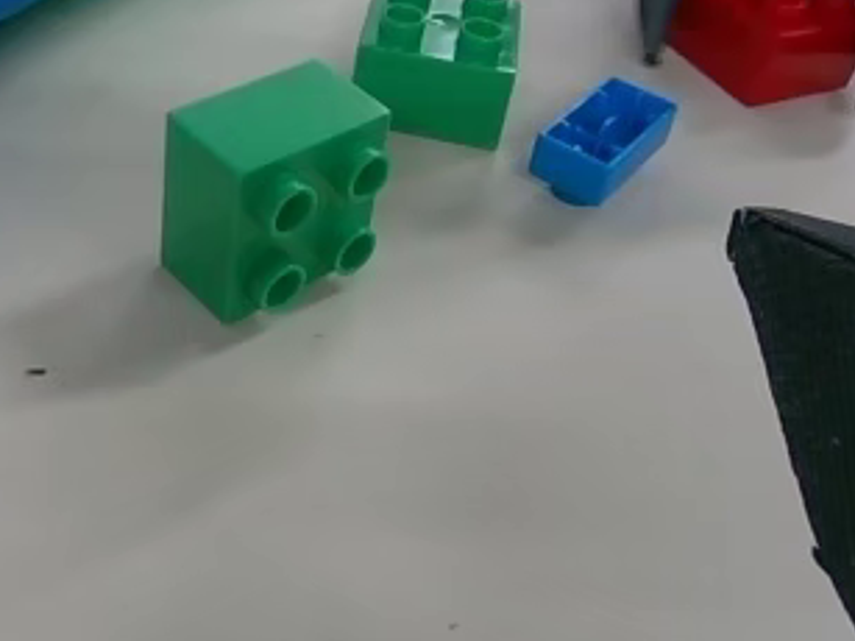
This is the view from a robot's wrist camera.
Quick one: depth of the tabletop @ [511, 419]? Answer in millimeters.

approx. 166 mm

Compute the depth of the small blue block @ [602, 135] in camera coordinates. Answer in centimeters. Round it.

approx. 21 cm

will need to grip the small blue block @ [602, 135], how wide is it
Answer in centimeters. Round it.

approx. 2 cm

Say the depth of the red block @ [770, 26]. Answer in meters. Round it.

approx. 0.24 m

